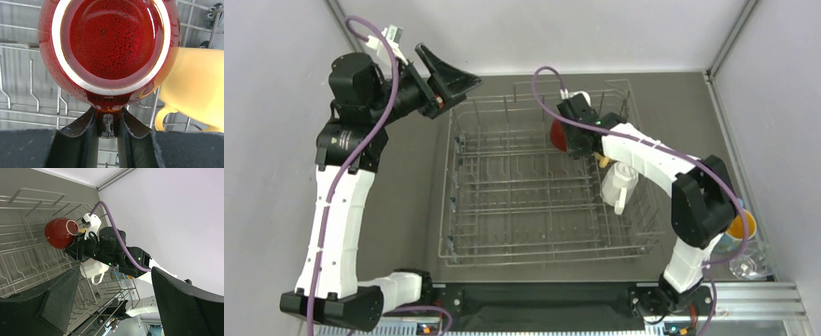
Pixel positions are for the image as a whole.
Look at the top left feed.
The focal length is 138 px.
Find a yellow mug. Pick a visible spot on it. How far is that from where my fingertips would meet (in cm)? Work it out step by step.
Where the fingertips would meet: pixel (108, 103), depth ~ 14.9 cm
Yellow mug: pixel (196, 87), depth ~ 12.7 cm
Forward = object depth - fingertip depth = 12.7 - 14.9 = -2.2 cm
Right of the fingertips ~ 8.2 cm
Down from the fingertips ~ -1.7 cm
Distance = sqrt(forward**2 + right**2 + down**2) = sqrt((-2.2)**2 + 8.2**2 + (-1.7)**2) = 8.7 cm
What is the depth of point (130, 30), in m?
0.078
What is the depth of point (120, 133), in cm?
11.0
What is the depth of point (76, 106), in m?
0.249
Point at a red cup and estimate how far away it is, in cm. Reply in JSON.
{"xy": [108, 45], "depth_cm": 7.9}
